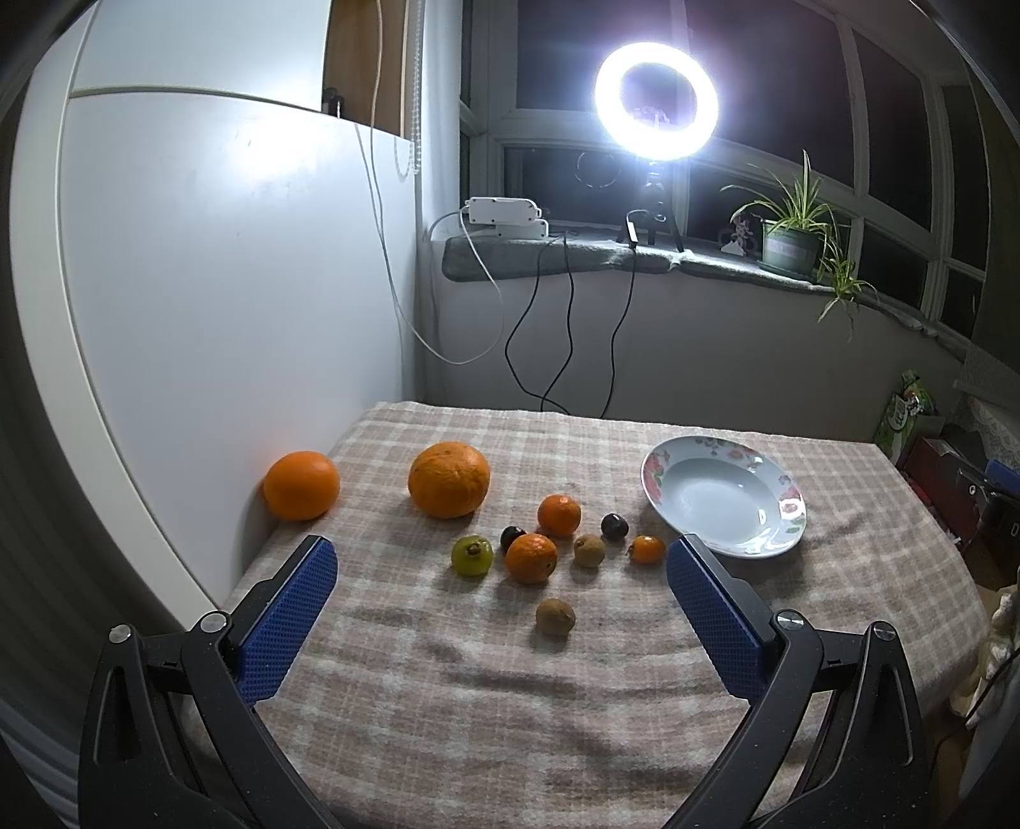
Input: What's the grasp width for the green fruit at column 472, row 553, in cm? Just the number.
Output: 3.2
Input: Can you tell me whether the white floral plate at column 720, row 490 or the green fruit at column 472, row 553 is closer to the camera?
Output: green fruit
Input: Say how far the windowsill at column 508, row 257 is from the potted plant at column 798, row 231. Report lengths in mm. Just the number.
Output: 617
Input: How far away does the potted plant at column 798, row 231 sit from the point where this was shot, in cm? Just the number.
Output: 56.6
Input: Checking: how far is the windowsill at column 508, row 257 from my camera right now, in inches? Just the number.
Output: 25.8
